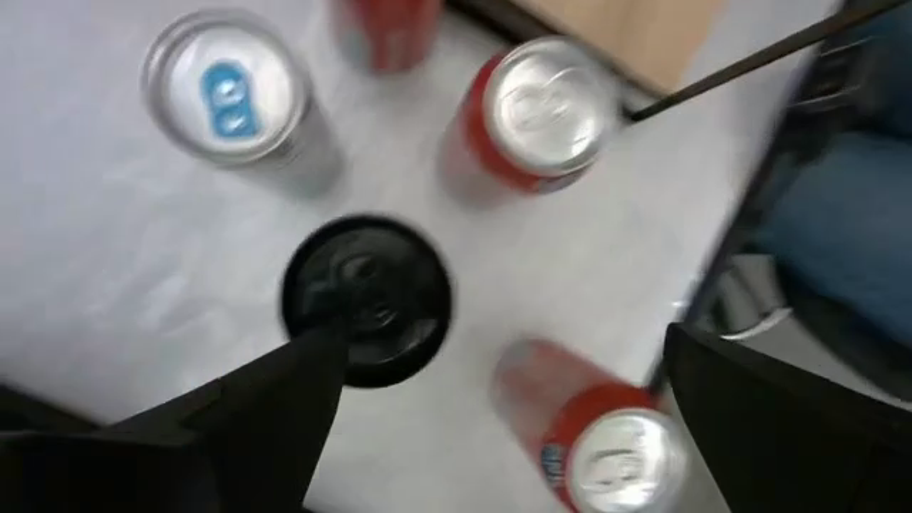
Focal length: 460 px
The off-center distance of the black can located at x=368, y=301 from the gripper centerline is 1.6 in left.
